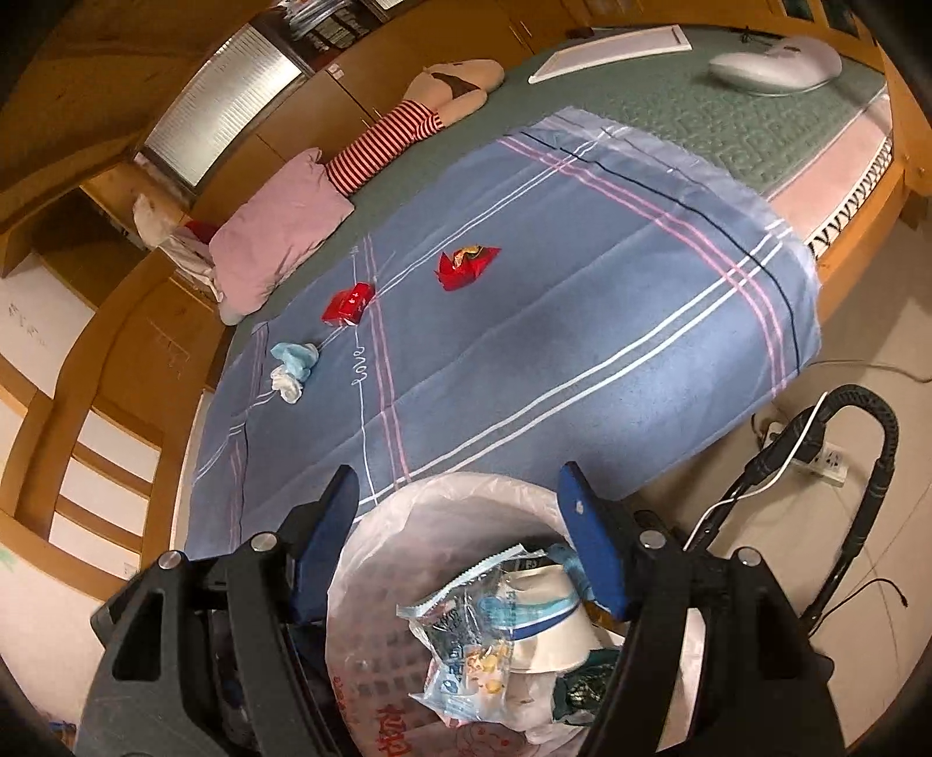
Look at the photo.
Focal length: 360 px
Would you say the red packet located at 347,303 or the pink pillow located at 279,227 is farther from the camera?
pink pillow
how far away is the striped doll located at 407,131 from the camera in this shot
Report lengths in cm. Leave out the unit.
92.3
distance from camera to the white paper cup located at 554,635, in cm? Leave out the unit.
18.7
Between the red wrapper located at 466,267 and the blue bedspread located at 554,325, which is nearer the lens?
blue bedspread
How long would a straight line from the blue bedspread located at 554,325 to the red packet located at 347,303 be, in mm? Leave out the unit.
322
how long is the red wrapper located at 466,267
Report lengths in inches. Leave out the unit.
2.5
